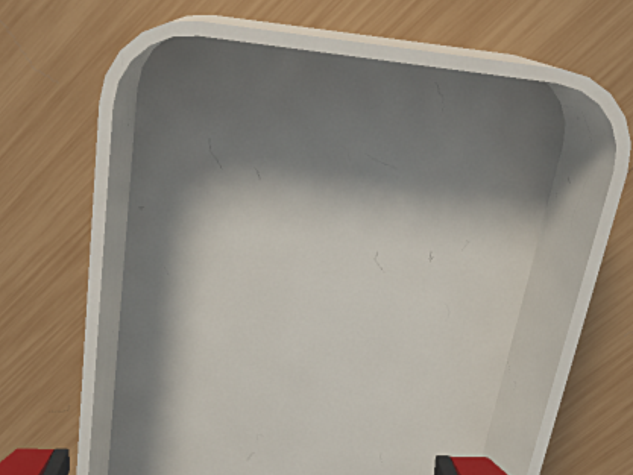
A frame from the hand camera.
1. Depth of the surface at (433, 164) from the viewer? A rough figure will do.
19 centimeters.
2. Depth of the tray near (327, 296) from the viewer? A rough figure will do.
20 centimeters.
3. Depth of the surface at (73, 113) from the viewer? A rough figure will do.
19 centimeters.
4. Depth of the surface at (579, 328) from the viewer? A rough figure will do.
18 centimeters.
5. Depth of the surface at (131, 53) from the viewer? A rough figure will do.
15 centimeters.
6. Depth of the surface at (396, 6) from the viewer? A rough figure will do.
18 centimeters.
